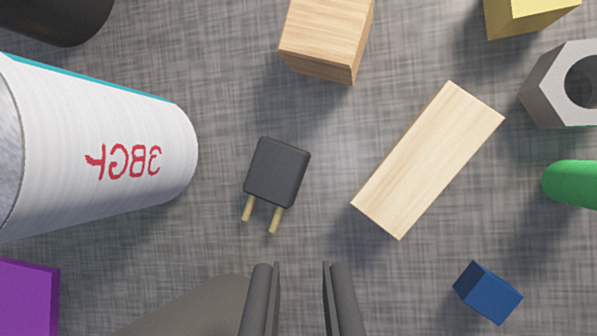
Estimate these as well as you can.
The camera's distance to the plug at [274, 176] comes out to 16.9cm.
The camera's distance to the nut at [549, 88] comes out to 13.4cm.
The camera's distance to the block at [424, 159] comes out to 14.2cm.
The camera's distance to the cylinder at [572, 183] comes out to 13.2cm.
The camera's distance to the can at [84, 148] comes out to 11.1cm.
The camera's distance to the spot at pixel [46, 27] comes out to 18.4cm.
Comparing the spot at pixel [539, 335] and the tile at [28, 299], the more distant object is the tile at [28, 299].
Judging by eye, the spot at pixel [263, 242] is 18.9cm from the camera.
